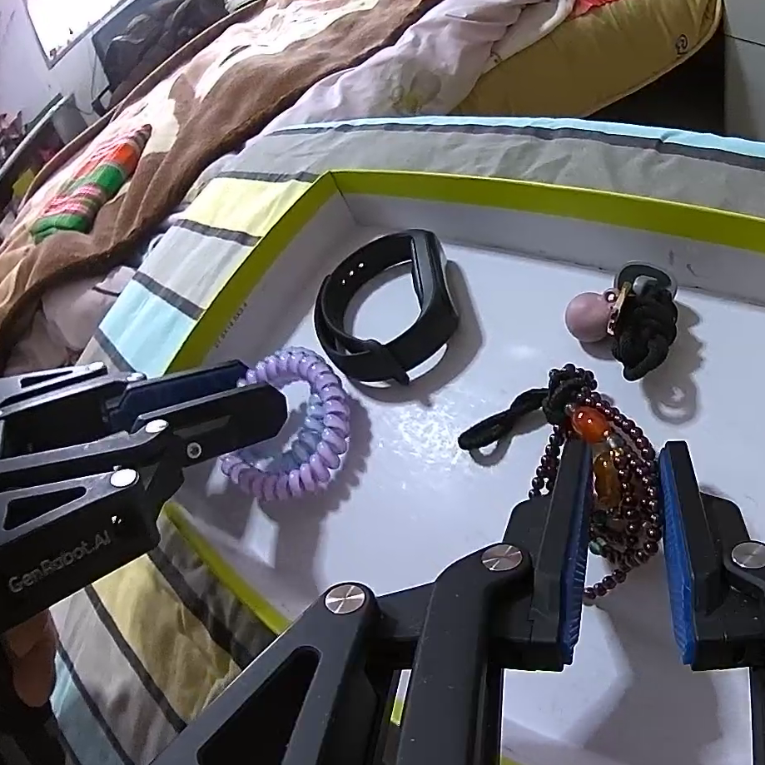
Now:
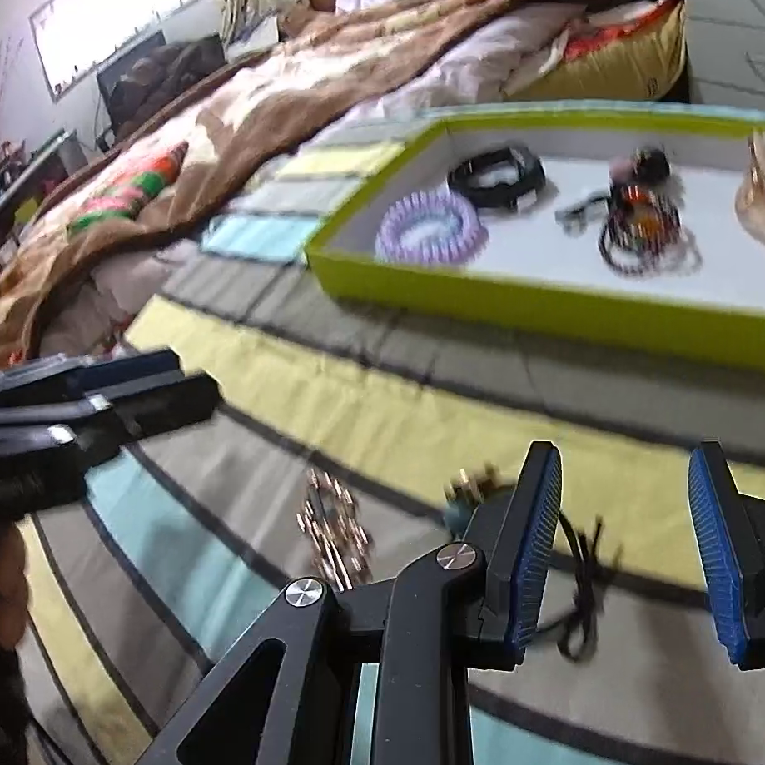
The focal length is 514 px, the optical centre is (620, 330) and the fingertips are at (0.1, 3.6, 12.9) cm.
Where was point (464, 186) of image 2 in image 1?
[335, 317]
